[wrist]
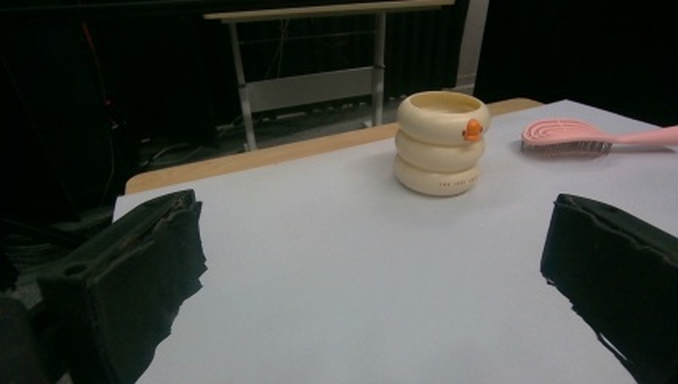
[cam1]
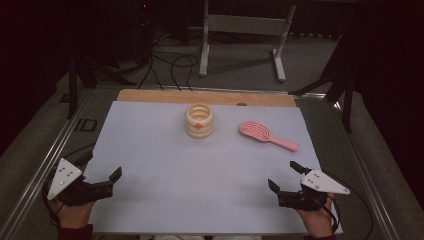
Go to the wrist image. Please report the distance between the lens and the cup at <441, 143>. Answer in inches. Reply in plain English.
14 in, roughly.
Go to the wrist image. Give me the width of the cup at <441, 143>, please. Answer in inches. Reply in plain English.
4 in wide.
